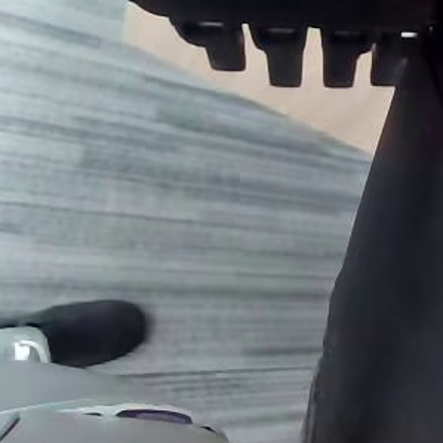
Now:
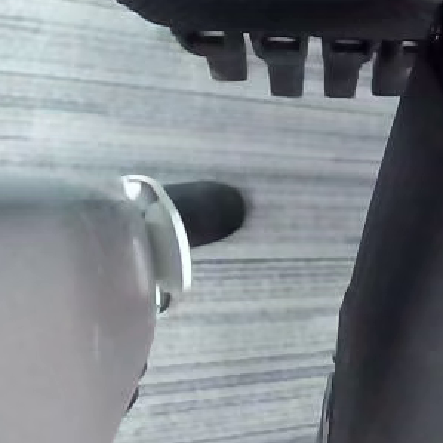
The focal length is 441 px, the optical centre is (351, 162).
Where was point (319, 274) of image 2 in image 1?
[215, 387]
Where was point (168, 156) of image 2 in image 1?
[75, 273]
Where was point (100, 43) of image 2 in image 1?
[24, 168]
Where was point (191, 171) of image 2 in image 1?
[97, 287]
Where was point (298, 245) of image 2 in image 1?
[195, 358]
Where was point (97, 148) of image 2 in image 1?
[6, 266]
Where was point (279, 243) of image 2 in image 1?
[176, 357]
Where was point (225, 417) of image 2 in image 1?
out of view
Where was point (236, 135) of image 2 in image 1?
[145, 252]
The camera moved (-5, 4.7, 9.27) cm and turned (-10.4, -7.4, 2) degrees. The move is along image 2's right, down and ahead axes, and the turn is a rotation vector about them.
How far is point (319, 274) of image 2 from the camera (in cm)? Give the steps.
Same point in image 1: (215, 387)
Lens distortion: small
Without the rotation = (215, 387) rotated by (10.4, 7.4, -2) degrees = (288, 292)
Parallax in x = 288 - 319 = -31 px
Pixels from centre = 288 - 351 = -63 px
Depth = (focal length · move right - pixels from centre · move ahead) / parallax = (441 · (-5) - (-63) · 9.27) / (-31) = (-2205 - (-584.01)) / (-31) = -1620.99 / (-31) = 52.3 cm
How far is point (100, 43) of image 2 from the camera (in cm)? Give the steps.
Same point in image 1: (24, 168)
Lens distortion: small
Without the rotation = (24, 168) rotated by (10.4, 7.4, -2) degrees = (101, 100)
Parallax in y = 100 - 43 = 57 px
Pixels from centre = 100 - 162 = -62 px
Depth = (focal length · move down - pixels from centre · move ahead) / parallax = (441 · 4.7 - (-62) · 9.27) / 57 = (2072.7 - (-574.74)) / 57 = 2647.44 / 57 = 46.4 cm
